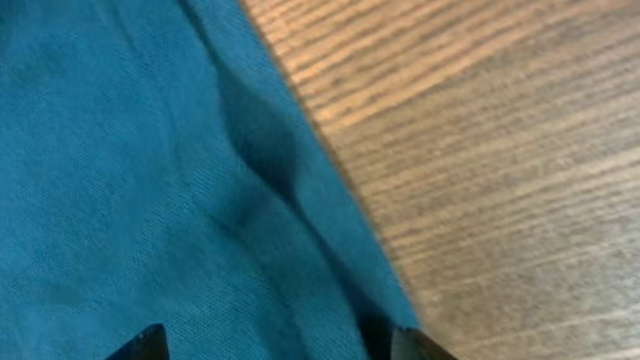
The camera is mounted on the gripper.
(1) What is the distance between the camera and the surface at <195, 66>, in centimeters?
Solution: ~11.5 centimeters.
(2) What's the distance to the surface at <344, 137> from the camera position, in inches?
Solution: ~4.3 inches.
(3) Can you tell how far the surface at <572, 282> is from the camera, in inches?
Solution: ~4.0 inches.
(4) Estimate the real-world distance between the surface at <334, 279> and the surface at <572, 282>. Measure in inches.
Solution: ~2.2 inches.
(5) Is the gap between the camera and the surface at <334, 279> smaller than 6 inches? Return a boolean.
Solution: True
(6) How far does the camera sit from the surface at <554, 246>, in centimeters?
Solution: ~10.1 centimeters.
